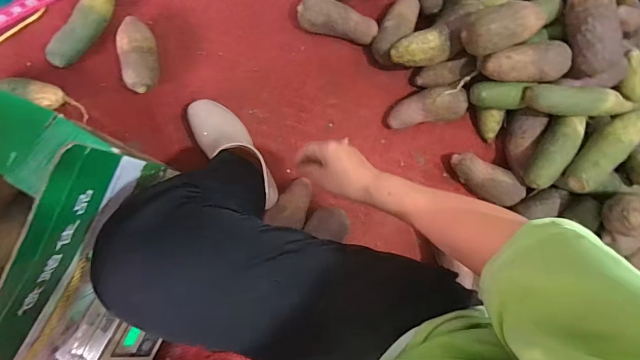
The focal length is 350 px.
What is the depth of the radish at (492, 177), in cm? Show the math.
Edges: (448, 161), (524, 198)
Real size ≈ 17.3 cm
Size in pixels = sqrt((524 - 448)^2 + (198 - 161)^2) = 85 px
Distance from the camera = focal length * real size / size in pixels = 350 * 17.3 / 85 = 71.2 cm
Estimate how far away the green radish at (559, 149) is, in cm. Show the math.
Edges: (576, 116), (533, 189)
Real size ≈ 16.4 cm
Size in pixels = sqrt((576 - 533)^2 + (189 - 116)^2) = 85 px
Distance from the camera = focal length * real size / size in pixels = 350 * 16.4 / 85 = 67.5 cm
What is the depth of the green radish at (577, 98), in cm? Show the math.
Edges: (523, 99), (633, 104)
Real size ≈ 20.3 cm
Size in pixels = sqrt((633 - 523)^2 + (104 - 99)^2) = 110 px
Distance from the camera = focal length * real size / size in pixels = 350 * 20.3 / 110 = 64.6 cm
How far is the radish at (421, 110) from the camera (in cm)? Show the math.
Edges: (387, 113), (468, 100)
Real size ≈ 16.5 cm
Size in pixels = sqrt((468 - 387)^2 + (113 - 100)^2) = 82 px
Distance from the camera = focal length * real size / size in pixels = 350 * 16.5 / 82 = 70.4 cm
